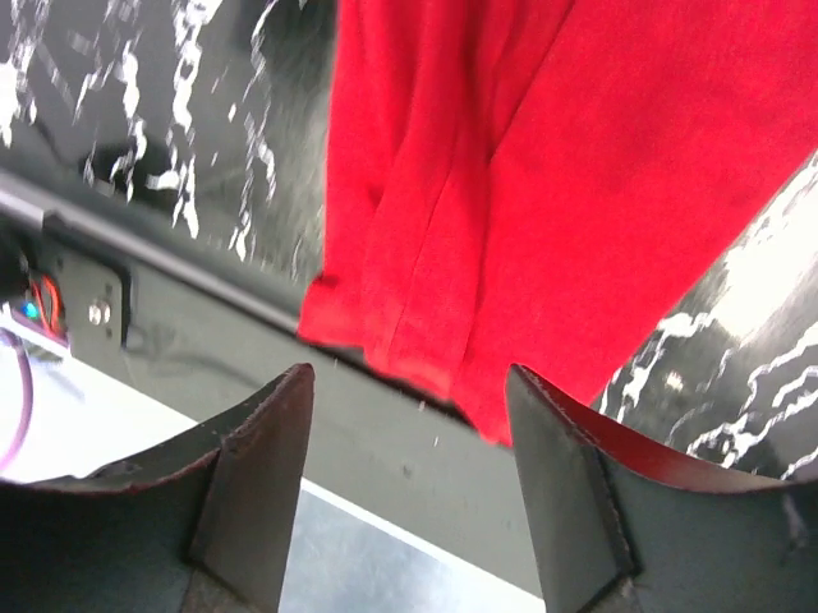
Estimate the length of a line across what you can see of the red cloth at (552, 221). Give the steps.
Real span ≈ 19.5 cm
Opposite edges: (326, 221), (748, 221)
Span in pixels = 748 - 326 = 422 px
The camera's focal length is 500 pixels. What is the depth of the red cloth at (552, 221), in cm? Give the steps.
Depth = focal length × real span / span in pixels = 500 × 19.5 / 422 = 23.1 cm
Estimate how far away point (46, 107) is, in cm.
29.8
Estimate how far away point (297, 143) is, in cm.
26.2
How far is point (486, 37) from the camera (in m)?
0.202
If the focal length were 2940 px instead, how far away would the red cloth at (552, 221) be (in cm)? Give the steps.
Depth = focal length × real span / span in pixels = 2940 × 19.5 / 422 = 135.9 cm
